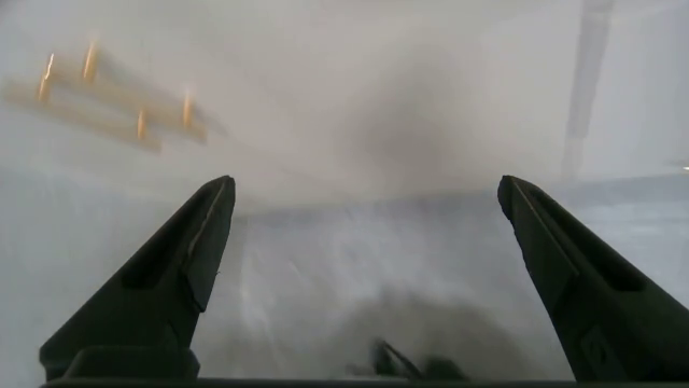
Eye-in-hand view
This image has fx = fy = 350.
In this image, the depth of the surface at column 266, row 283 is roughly 101.6cm.
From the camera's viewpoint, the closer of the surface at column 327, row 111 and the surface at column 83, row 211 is the surface at column 327, row 111.
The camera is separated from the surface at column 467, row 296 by 74.2cm.
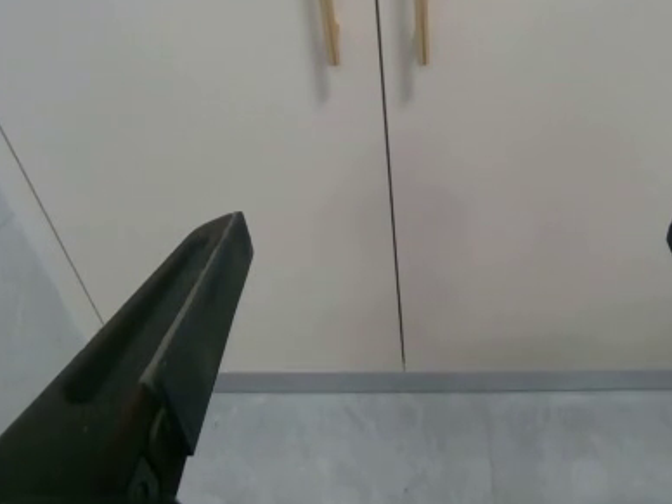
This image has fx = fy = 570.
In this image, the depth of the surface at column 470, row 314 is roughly 70.5cm.
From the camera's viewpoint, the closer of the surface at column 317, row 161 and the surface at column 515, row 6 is the surface at column 515, row 6.
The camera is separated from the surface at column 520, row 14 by 47.7cm.
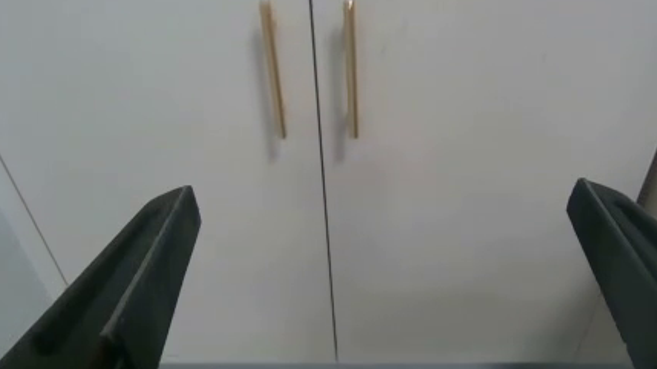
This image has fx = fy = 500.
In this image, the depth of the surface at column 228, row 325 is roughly 78.4cm.
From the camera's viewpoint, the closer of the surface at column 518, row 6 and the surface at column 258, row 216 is the surface at column 518, row 6.
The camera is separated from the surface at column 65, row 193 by 65.3cm.
